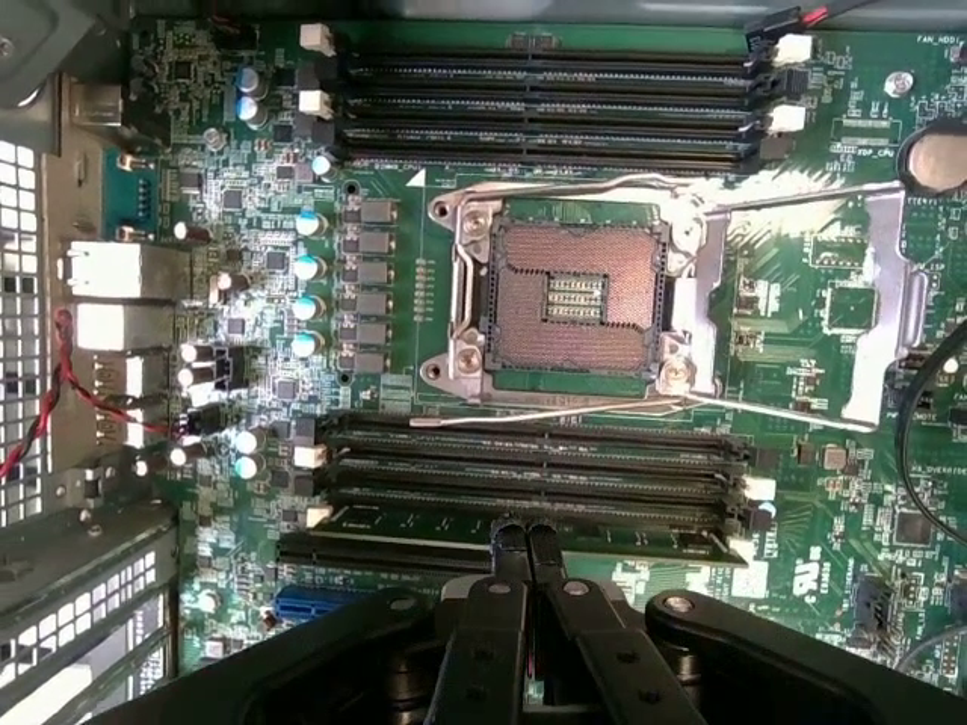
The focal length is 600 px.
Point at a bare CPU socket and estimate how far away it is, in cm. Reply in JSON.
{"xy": [574, 295], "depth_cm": 20.2}
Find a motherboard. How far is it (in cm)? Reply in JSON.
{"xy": [846, 499], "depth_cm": 20.2}
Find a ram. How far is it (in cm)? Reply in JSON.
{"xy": [454, 518], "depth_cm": 20.4}
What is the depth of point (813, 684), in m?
0.079
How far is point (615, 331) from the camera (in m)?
0.201
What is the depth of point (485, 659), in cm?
8.3
